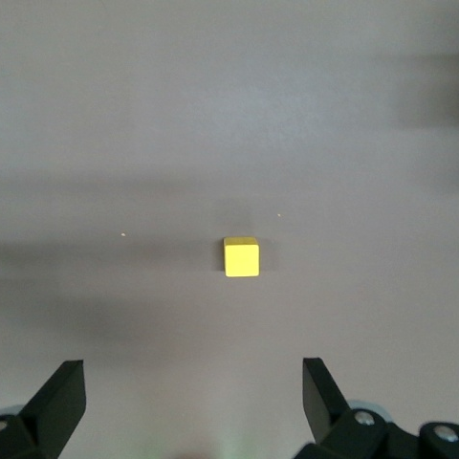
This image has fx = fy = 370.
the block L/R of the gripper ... right
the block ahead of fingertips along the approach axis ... 383 millimetres
